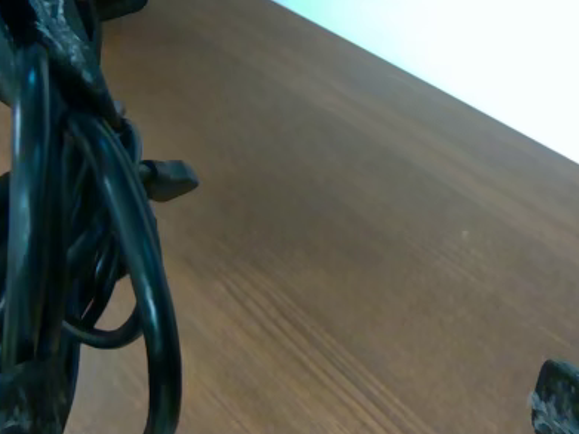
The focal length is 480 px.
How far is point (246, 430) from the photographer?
382 mm

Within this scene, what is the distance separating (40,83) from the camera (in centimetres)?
10.6

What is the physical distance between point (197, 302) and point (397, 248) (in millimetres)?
207

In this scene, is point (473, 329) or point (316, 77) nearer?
point (473, 329)

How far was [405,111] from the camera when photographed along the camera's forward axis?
62.7 centimetres

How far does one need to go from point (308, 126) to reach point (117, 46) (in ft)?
1.04

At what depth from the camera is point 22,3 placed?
4.52 inches

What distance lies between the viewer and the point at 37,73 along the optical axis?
0.350 ft

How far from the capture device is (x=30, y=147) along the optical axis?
10.4 centimetres

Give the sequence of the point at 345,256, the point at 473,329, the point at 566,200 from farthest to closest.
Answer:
the point at 566,200, the point at 345,256, the point at 473,329

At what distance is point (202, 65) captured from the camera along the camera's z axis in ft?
2.21

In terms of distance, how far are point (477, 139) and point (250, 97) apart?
0.30 meters

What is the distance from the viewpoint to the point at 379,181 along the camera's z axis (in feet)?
1.80

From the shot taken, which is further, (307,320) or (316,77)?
(316,77)

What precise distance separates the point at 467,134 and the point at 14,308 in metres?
0.59

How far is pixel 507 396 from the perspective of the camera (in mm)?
402

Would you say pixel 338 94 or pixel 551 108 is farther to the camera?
pixel 338 94

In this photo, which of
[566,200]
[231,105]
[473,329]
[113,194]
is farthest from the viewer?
[231,105]

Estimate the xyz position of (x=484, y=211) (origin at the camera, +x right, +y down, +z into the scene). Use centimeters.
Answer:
(21.8, -0.7, 52.8)

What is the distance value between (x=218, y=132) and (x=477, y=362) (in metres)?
0.38

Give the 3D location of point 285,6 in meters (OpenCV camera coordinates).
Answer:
(-0.007, -0.343, 0.778)

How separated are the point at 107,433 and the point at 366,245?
0.938 ft

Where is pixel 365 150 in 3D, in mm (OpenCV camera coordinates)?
(92, -81, 581)
